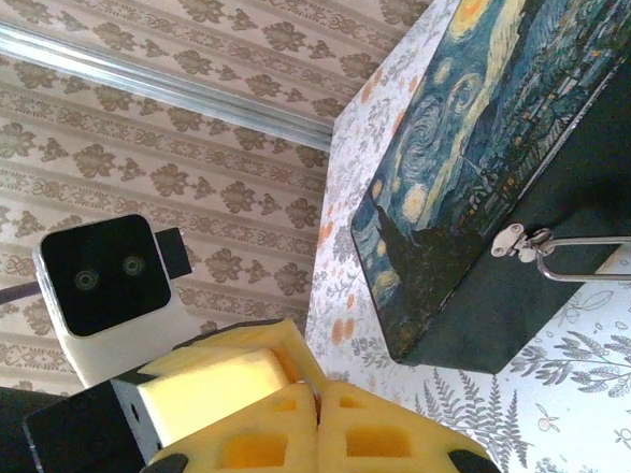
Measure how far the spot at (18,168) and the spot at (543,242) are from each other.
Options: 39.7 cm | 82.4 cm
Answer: 82.4 cm
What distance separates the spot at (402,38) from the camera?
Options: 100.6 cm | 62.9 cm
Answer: 62.9 cm
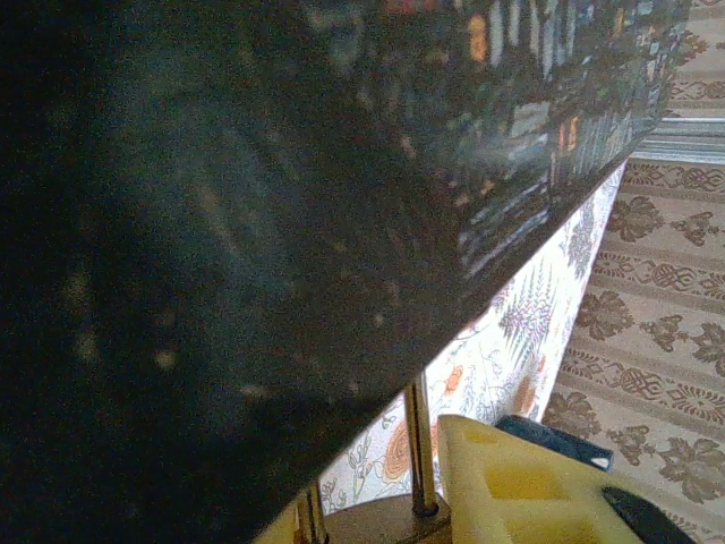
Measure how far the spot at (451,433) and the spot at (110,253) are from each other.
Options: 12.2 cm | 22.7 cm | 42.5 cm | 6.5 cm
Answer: 6.5 cm
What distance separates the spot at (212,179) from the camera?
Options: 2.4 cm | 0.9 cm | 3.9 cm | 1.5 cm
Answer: 3.9 cm
